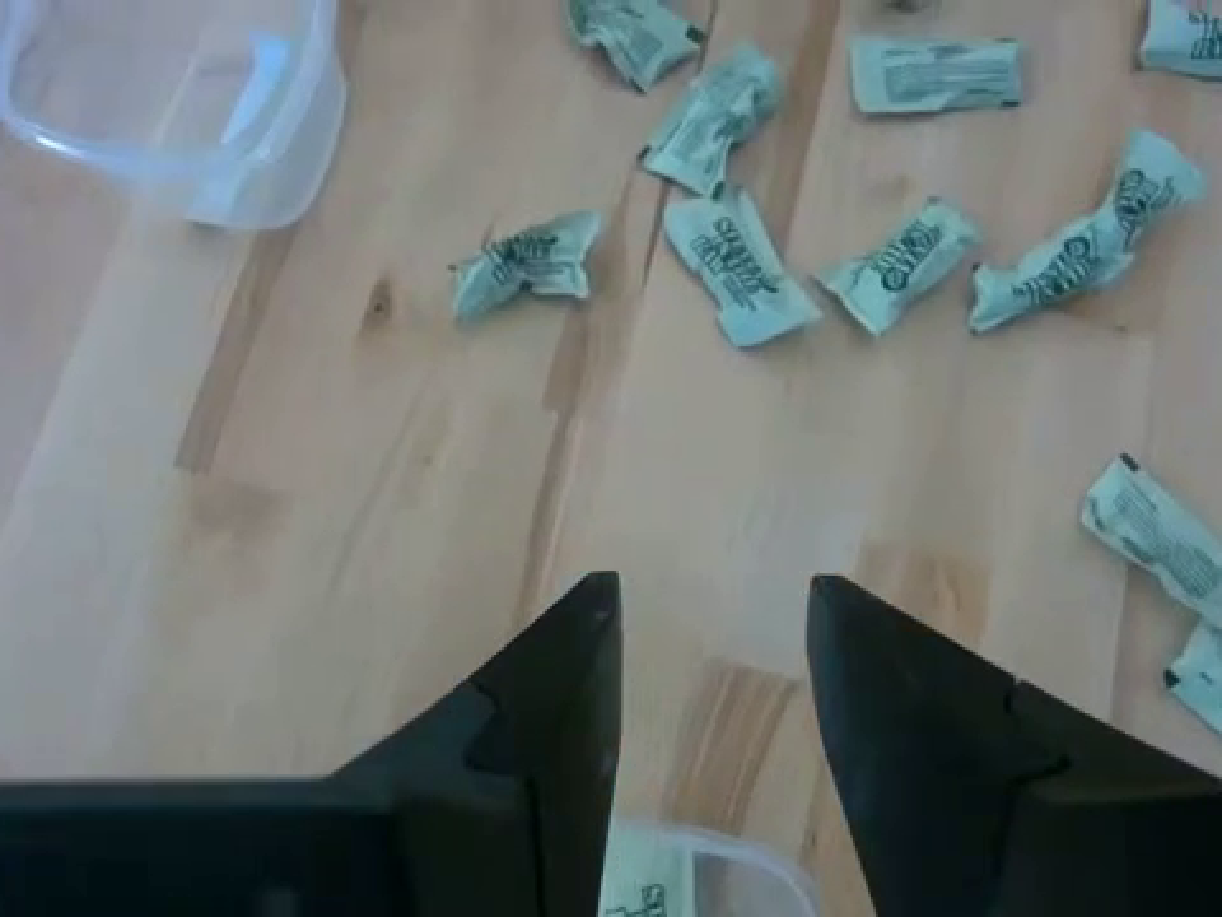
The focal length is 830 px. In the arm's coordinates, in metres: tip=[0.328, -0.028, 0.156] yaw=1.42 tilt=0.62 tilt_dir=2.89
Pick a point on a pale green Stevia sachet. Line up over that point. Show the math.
Pale green Stevia sachet: pixel (877, 284)
Going straight down, the gripper lands at: (644, 658)
Gap right in the image ≈ 0.075 m
Gap up in the image ≈ 0.119 m
Image right, in the arm's axes = (cos(yaw), sin(yaw)) = (cos(1.42), sin(1.42)) = (0.150, 0.989)
Image up, in the arm's axes = (-sin(yaw), cos(yaw)) = (-0.989, 0.150)
Move = gap right * image right + gap up * image up = 0.075 * (0.150, 0.989) + 0.119 * (-0.989, 0.150) = (-0.106, 0.092) m
Goal = tip + move = (0.328, -0.028) + (-0.106, 0.092) = (0.222, 0.064) m
Distance to move = sqrt((-0.106)^2 + 0.092^2) = 0.140 m
Lined up before moving (within 0.02 m)? 0.140 >= 0.02, so no
